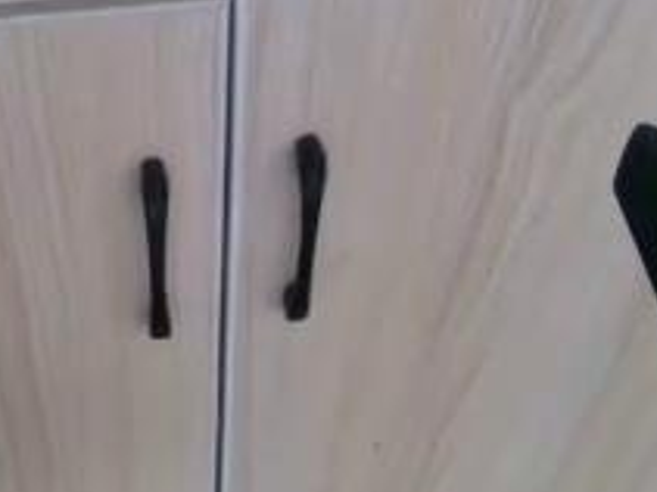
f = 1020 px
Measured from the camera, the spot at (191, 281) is 0.549 m away.
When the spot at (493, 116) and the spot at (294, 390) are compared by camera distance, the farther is the spot at (294, 390).
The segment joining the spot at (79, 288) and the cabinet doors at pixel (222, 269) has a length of 0.077 m.
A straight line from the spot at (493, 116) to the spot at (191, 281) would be 0.179 m long.
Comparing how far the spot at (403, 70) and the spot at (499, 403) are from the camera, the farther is the spot at (499, 403).
